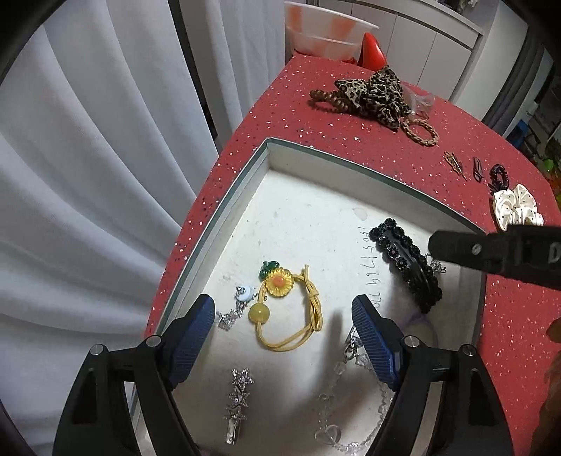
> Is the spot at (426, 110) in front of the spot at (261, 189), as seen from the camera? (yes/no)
no
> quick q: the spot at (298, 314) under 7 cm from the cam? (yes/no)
no
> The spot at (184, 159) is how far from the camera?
37.9 cm
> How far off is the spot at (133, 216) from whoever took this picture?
27.7 cm
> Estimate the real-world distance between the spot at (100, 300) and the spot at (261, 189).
34.4 cm
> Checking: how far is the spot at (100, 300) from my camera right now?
26.6 cm
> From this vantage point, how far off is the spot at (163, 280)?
15.6 cm
